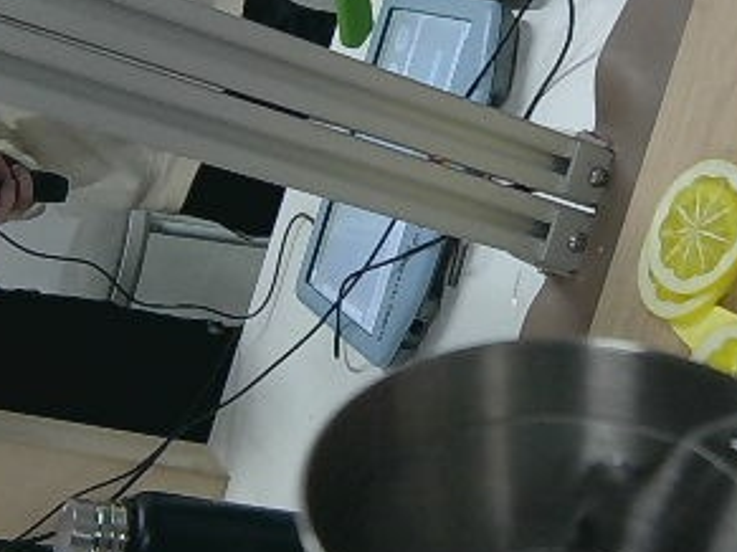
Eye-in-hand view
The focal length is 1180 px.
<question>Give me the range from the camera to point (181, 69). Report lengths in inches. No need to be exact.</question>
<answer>19 in</answer>
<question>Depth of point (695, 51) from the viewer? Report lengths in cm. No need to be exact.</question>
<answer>51 cm</answer>
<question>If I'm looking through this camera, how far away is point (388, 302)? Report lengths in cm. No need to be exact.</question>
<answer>92 cm</answer>
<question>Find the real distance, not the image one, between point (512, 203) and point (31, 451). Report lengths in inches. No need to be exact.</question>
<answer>28 in</answer>
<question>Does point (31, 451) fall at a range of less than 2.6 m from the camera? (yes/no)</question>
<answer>Yes</answer>
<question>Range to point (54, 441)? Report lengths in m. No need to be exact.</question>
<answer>1.16 m</answer>
